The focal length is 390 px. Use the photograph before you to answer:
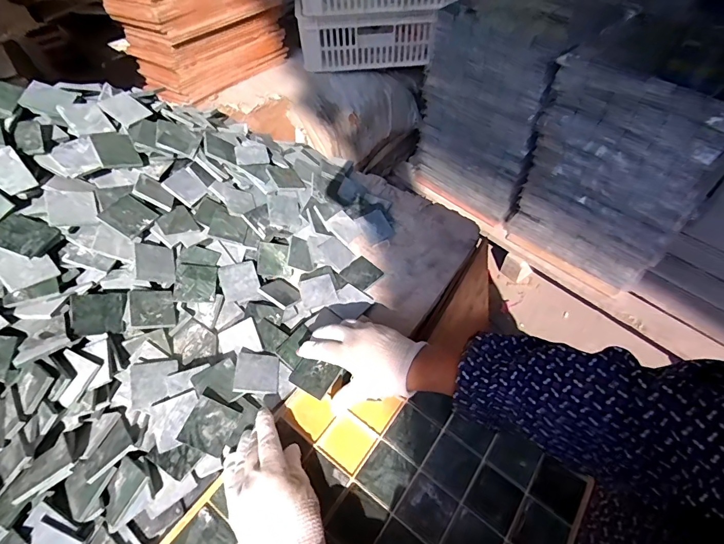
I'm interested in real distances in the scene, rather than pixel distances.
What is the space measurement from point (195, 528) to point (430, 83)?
1160mm

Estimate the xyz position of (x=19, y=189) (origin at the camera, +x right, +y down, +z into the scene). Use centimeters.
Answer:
(-40.0, -9.5, 45.9)

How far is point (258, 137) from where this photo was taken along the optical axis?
2.459 feet

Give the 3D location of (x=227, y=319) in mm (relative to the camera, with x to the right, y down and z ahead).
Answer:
(-182, 64, 534)

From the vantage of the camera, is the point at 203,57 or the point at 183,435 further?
the point at 203,57

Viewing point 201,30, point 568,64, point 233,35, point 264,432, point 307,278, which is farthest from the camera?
point 233,35

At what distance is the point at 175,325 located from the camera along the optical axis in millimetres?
504

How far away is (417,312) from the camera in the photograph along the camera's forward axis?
56.1cm

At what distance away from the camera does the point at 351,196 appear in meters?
0.687

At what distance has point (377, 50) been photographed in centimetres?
119.0

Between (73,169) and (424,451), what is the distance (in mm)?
547

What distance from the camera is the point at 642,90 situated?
761 millimetres

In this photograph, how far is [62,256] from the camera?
464 millimetres

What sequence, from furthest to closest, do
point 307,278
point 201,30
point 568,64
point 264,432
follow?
point 201,30 > point 568,64 > point 307,278 > point 264,432

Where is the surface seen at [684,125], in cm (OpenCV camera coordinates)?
(58.3, -26.4, 71.1)

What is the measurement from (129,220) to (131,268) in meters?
0.060

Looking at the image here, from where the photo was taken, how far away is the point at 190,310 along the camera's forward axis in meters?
0.527

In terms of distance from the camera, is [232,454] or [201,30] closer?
[232,454]

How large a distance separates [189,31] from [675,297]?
1402 millimetres

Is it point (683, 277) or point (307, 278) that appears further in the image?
point (683, 277)

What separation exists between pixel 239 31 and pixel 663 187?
1104 mm

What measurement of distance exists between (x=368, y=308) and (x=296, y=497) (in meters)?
0.258

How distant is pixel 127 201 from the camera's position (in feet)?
1.660
